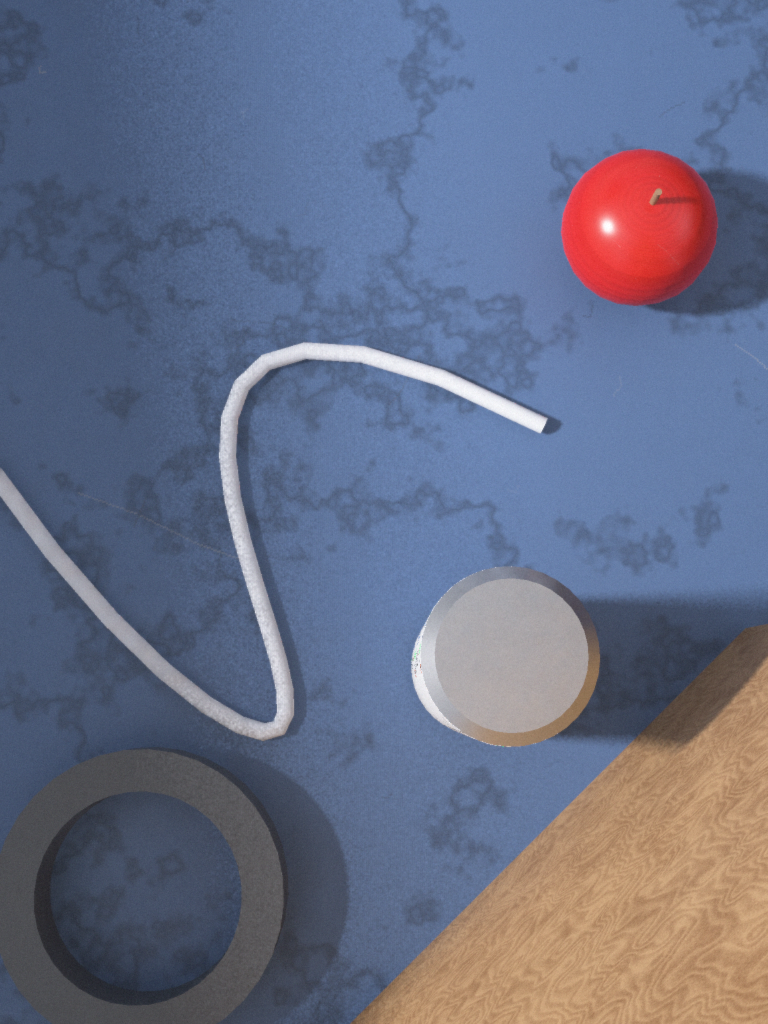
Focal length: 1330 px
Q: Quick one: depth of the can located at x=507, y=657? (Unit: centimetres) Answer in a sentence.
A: The camera is 38.7 cm from the can located at x=507, y=657.
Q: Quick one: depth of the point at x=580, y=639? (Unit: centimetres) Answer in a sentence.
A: The camera is 38.8 cm from the point at x=580, y=639.
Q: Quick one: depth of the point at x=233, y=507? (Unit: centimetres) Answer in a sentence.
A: The camera is 52.2 cm from the point at x=233, y=507.
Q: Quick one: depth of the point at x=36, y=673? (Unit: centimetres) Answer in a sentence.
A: The camera is 52.0 cm from the point at x=36, y=673.
